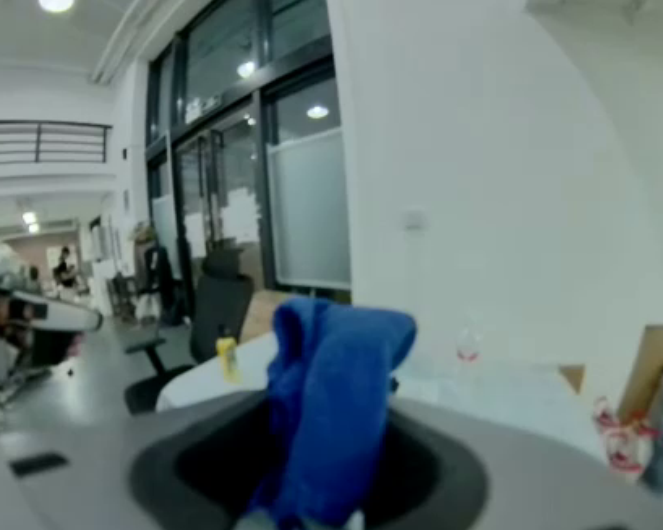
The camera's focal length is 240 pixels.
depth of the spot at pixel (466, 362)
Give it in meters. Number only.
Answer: 0.579
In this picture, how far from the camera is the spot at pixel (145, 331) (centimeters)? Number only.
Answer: 287.0
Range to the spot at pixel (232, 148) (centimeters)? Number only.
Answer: 235.6
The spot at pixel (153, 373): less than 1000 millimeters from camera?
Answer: No.
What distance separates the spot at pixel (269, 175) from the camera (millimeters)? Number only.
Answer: 2139
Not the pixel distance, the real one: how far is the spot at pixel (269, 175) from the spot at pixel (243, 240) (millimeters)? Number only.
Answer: 724
